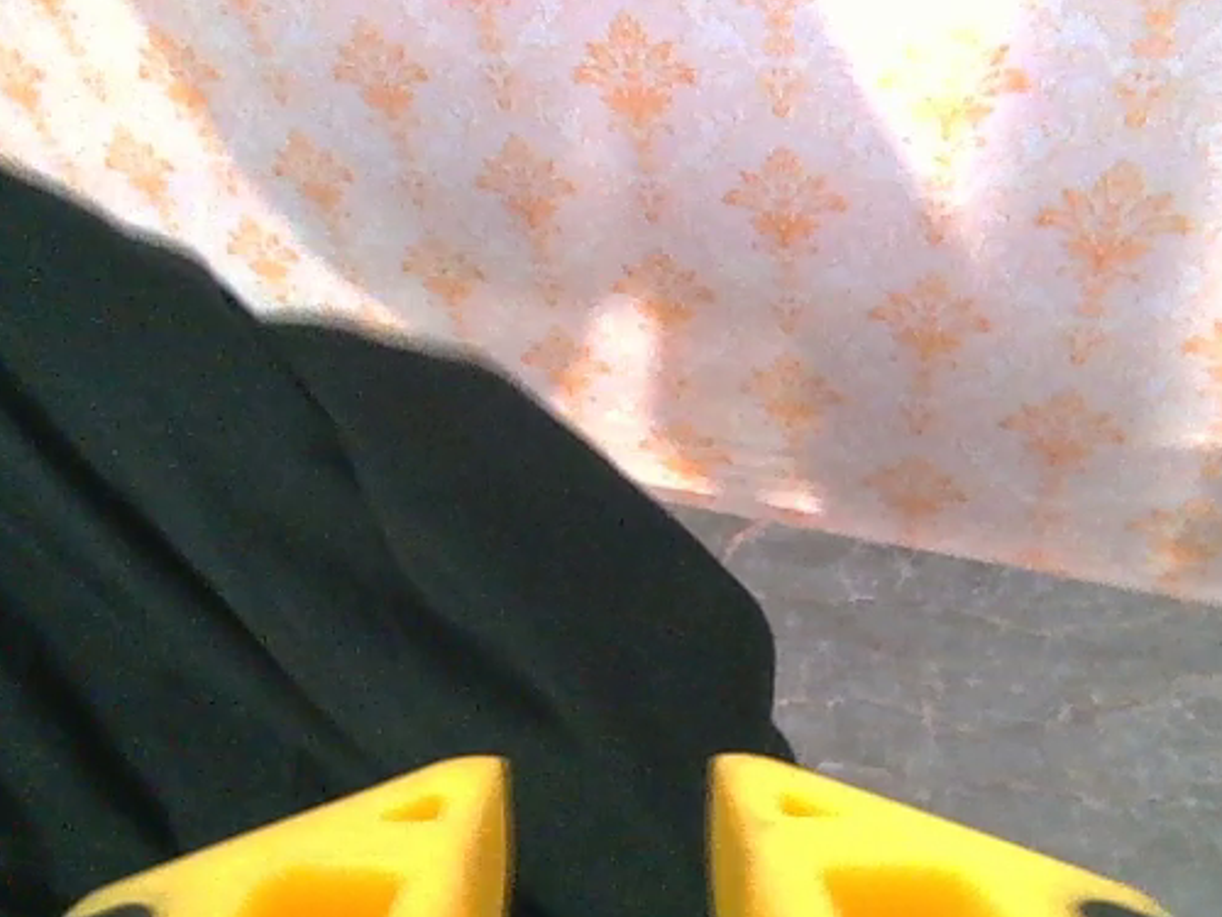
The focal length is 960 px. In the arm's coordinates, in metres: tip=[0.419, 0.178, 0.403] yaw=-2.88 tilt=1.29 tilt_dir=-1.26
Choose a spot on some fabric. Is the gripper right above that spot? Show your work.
Fabric: at (922, 204)
Spot straight below the gripper: below the image
Gap right in the image ≈ 0.121 m
Gap up in the image ≈ 0.348 m
Image right, in the arm's axes = (cos(yaw), sin(yaw)) = (cos(-2.88), sin(-2.88)) = (-0.966, -0.259)
Image up, in the arm's axes = (-sin(yaw), cos(yaw)) = (0.259, -0.966)
Move = gap right × image right + gap up × image up = 0.121 × (-0.966, -0.259) + 0.348 × (0.259, -0.966) = (-0.027, -0.368) m
Target = tip + move = (0.419, 0.178) + (-0.027, -0.368) = (0.392, -0.190) m
Length of the move = √((-0.027)² + (-0.368)²) = 0.369 m
Lined up (within 0.02 m)? 0.369 ≥ 0.02, so no
